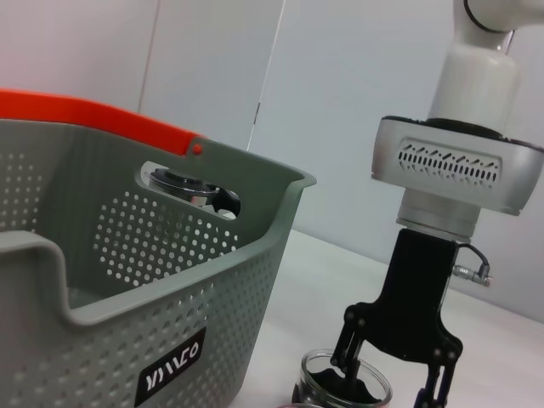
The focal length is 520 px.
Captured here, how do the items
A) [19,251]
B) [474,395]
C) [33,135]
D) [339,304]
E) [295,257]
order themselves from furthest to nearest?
[295,257]
[339,304]
[474,395]
[33,135]
[19,251]

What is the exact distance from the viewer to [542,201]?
82.6 centimetres

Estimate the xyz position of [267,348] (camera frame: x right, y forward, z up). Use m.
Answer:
(0.001, 0.528, -0.144)

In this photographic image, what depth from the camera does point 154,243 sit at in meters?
0.491

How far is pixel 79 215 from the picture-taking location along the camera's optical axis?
503 mm

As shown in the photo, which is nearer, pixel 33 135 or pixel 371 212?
pixel 33 135

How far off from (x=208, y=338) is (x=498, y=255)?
2.287 feet

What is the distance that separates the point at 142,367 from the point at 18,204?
0.281 m

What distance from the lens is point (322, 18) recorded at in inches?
36.58

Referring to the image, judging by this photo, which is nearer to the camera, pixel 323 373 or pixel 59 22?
pixel 323 373

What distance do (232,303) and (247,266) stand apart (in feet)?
0.081

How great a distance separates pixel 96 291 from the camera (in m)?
0.516

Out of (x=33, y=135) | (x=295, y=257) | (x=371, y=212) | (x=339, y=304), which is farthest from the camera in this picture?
(x=371, y=212)

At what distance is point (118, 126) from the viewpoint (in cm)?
48.9

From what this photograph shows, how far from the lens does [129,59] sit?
0.599 m

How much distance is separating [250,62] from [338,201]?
11.70 inches

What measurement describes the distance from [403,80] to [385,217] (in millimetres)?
240

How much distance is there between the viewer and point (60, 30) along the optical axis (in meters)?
0.497

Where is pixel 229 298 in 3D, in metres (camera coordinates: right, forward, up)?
(-0.022, 0.317, -0.056)

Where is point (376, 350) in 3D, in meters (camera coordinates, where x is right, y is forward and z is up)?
(0.126, 0.592, -0.163)

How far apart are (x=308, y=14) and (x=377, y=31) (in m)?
0.130

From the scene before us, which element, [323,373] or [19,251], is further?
[323,373]

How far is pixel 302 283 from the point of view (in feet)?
2.397
